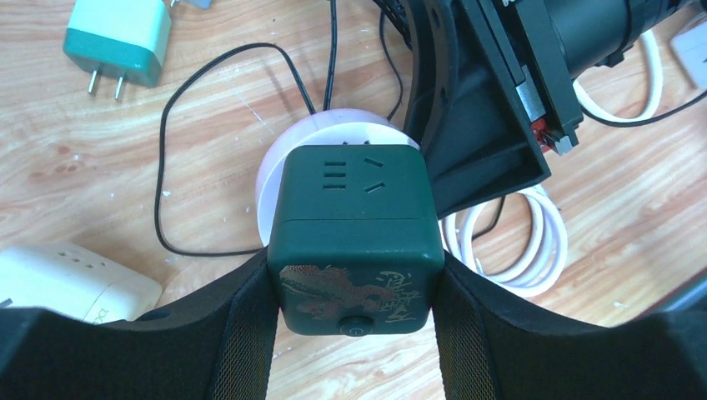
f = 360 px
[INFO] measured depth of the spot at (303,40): 24 cm
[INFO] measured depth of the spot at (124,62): 19 cm
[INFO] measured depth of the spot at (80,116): 20 cm
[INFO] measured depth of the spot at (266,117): 23 cm
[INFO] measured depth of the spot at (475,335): 8 cm
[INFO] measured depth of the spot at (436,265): 11 cm
